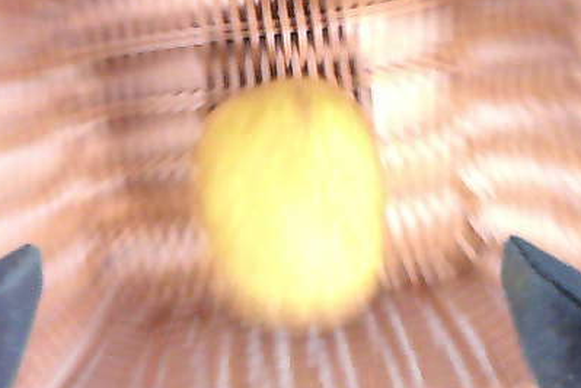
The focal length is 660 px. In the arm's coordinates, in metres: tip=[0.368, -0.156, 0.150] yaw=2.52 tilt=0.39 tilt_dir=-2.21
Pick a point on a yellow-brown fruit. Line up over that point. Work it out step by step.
Yellow-brown fruit: pixel (293, 203)
Where the gripper would land: (277, 211)
Error right in the picture: about 0.005 m
Error up in the picture: about 0.002 m
Picture right, in the arm's axes = (cos(yaw), sin(yaw)) = (cos(2.52), sin(2.52)) = (-0.813, 0.582)
Picture up, in the arm's axes = (-sin(yaw), cos(yaw)) = (-0.582, -0.813)
Move = error right * picture right + error up * picture up = 0.005 * (-0.813, 0.582) + 0.002 * (-0.582, -0.813) = (-0.005, 0.001) m
Goal = tip + move = (0.368, -0.156) + (-0.005, 0.001) = (0.363, -0.155) m
Length of the move = sqrt((-0.005)^2 + 0.001^2) = 0.005 m
Already lined up (within 0.02 m)? 0.005 < 0.02, so yes
